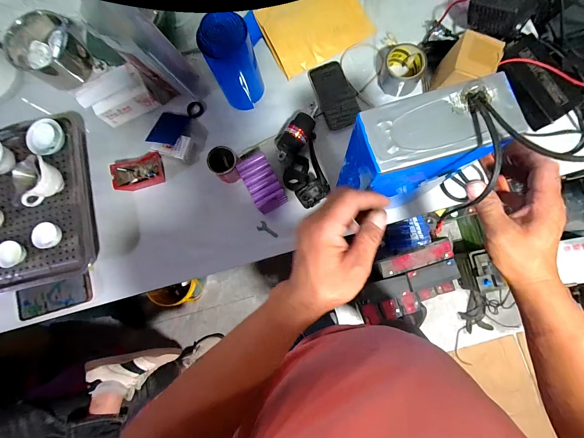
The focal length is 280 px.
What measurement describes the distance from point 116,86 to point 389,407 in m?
0.755

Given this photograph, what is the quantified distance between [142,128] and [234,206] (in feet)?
0.945

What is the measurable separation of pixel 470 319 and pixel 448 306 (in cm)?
10.2

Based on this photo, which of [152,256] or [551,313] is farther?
[152,256]

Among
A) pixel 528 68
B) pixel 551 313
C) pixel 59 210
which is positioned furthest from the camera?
pixel 59 210

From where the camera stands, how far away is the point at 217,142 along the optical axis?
69.9cm

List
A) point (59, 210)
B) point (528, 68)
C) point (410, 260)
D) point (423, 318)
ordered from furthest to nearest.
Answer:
point (423, 318) > point (410, 260) > point (59, 210) > point (528, 68)

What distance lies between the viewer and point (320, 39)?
0.680 metres

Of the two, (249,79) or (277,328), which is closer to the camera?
(277,328)

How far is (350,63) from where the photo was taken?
0.675 metres

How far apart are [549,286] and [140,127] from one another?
809 mm

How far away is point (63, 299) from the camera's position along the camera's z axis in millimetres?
633

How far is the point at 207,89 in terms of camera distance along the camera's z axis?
0.693 metres

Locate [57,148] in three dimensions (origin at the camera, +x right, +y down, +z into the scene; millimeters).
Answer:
(-539, -163, 661)

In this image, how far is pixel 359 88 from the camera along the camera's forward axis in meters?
0.666

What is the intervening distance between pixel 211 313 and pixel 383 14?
131.7 centimetres

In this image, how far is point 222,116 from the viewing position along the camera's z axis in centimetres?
70.5

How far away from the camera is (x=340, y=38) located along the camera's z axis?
0.687m

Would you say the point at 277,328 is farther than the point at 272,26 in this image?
No

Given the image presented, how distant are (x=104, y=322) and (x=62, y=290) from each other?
2.535 feet

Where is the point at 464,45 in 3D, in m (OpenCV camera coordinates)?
(0.331, -0.334, 0.533)

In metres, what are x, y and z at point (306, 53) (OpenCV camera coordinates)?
(0.035, -0.396, 0.675)

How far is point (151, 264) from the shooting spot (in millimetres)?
699
